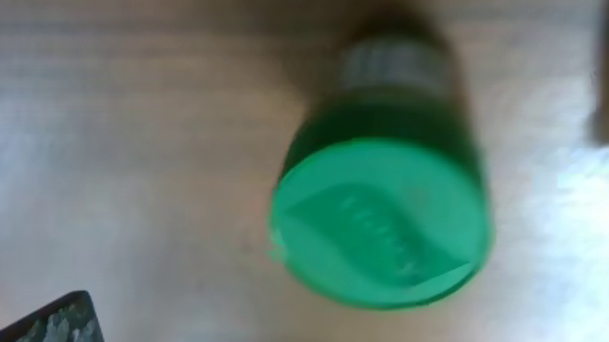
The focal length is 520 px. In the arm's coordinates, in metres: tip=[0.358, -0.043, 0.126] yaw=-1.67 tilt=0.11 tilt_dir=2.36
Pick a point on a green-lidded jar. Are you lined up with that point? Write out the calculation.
Green-lidded jar: pixel (380, 209)
Going straight down, the gripper lands at: (386, 164)
Error right in the image ≈ -0.001 m
Error up in the image ≈ -0.016 m
Image right, in the arm's axes = (cos(yaw), sin(yaw)) = (cos(-1.67), sin(-1.67)) = (-0.099, -0.995)
Image up, in the arm's axes = (-sin(yaw), cos(yaw)) = (0.995, -0.099)
Move = error right * image right + error up * image up = -0.001 * (-0.099, -0.995) + (-0.016) * (0.995, -0.099) = (-0.016, 0.003) m
Target = tip + move = (0.358, -0.043) + (-0.016, 0.003) = (0.342, -0.040) m
Distance to move = sqrt((-0.016)^2 + 0.003^2) = 0.016 m
Lined up (within 0.02 m)? 0.016 < 0.02, so yes
